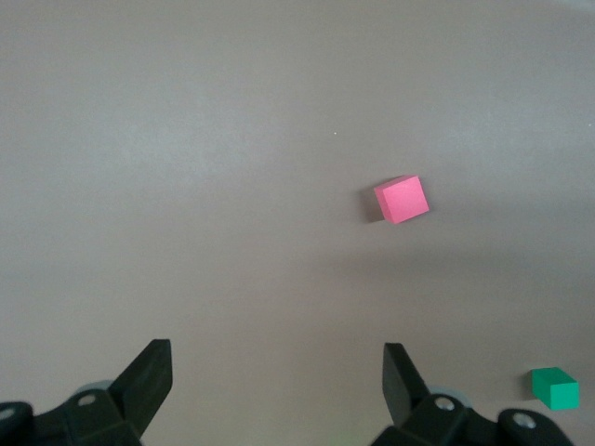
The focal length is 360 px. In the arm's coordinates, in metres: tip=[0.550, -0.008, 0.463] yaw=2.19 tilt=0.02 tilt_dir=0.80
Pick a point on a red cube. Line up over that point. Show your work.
Red cube: at (402, 199)
Spot straight below the gripper: (293, 234)
Error right in the image ≈ 0.172 m
Error up in the image ≈ 0.058 m
Image right, in the arm's axes = (cos(yaw), sin(yaw)) = (cos(2.19), sin(2.19)) = (-0.580, 0.814)
Image up, in the arm's axes = (-sin(yaw), cos(yaw)) = (-0.814, -0.580)
Move = error right · image right + error up · image up = 0.172 · (-0.580, 0.814) + 0.058 · (-0.814, -0.580) = (-0.147, 0.106) m
Target = tip + move = (0.550, -0.008) + (-0.147, 0.106) = (0.403, 0.098) m
Length of the move = √((-0.147)² + 0.106²) = 0.181 m
Lined up before moving (within 0.02 m)? 0.181 ≥ 0.02, so no
